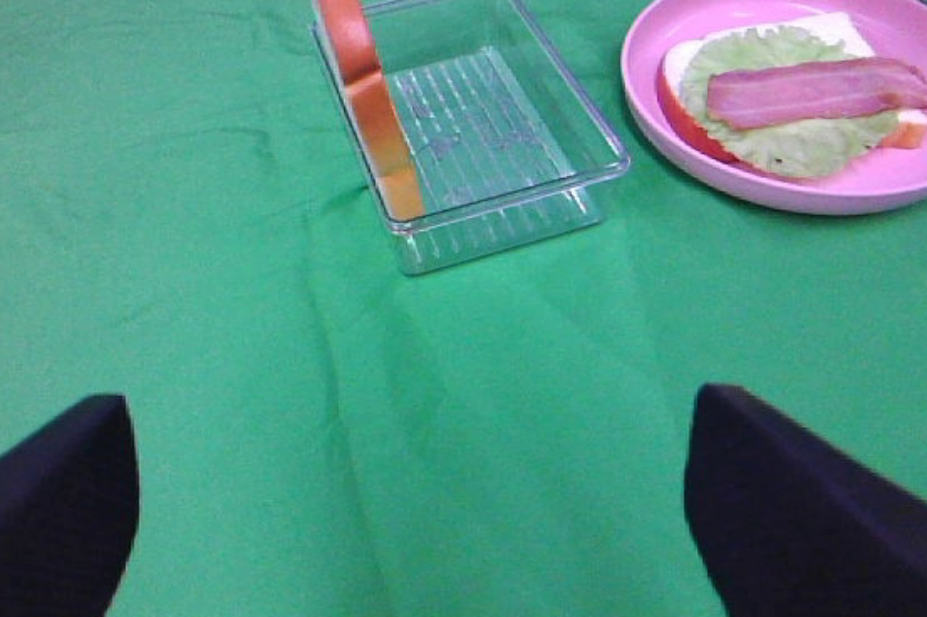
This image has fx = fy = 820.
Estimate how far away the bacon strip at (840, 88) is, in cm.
49.0
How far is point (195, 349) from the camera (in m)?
0.429
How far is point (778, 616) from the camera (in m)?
0.097
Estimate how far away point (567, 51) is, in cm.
56.8
